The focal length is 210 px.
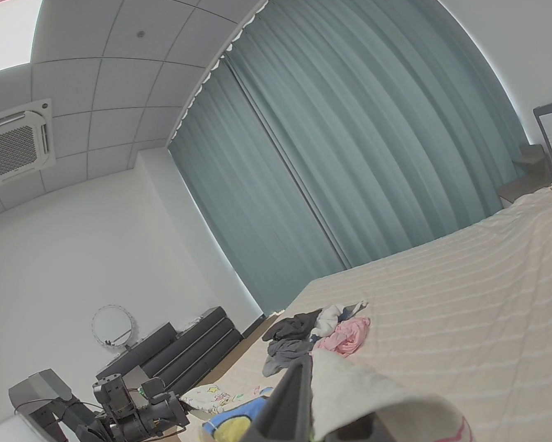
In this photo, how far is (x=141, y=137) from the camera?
256.5 cm

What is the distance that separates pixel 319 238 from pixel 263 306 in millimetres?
1534

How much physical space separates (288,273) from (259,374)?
1.509 meters

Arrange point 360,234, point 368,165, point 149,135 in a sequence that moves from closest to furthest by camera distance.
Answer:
point 368,165
point 360,234
point 149,135

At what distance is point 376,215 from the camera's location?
5.153 feet

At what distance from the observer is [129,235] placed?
2602 mm

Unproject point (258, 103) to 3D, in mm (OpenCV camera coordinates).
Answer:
(-186, -1115, 1934)

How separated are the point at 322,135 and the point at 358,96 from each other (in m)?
0.419

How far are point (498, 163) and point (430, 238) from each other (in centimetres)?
75.6

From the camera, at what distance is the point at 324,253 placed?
1.965m

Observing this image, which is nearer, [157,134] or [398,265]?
[398,265]

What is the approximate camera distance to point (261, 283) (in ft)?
8.963

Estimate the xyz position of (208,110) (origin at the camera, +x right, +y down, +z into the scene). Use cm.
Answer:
(-80.2, -128.2, 236.5)

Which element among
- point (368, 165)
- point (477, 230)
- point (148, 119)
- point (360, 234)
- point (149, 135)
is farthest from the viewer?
point (149, 135)

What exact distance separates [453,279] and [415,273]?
244 mm

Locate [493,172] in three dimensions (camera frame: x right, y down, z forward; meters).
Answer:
(1.478, -0.397, 1.018)

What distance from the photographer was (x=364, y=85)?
1348 mm

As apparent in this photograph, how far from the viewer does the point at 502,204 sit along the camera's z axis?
1000mm

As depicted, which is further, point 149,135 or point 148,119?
point 149,135

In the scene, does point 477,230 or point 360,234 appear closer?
point 477,230

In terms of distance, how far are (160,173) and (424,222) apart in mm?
3164

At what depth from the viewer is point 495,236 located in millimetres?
665

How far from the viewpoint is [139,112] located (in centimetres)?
216.2
